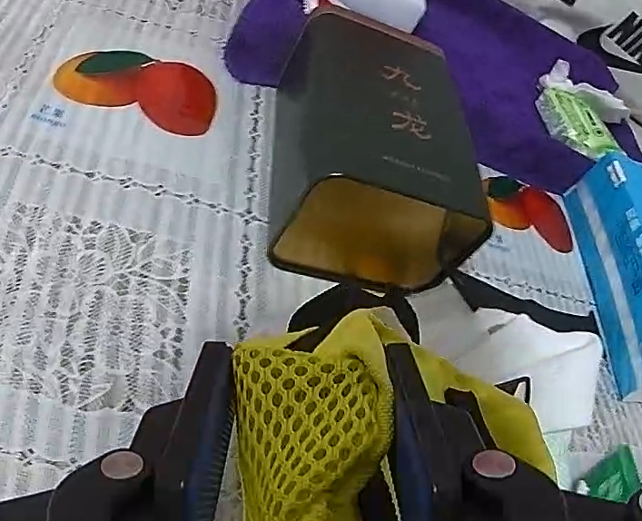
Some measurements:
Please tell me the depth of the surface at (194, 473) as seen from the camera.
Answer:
78 millimeters.
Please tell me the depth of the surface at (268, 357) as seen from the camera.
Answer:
110 millimeters.
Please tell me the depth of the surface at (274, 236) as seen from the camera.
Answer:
222 millimeters.
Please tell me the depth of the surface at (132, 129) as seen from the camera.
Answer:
240 millimeters.
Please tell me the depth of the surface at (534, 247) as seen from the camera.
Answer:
325 millimeters.
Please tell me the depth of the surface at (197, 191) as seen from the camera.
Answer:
238 millimeters.
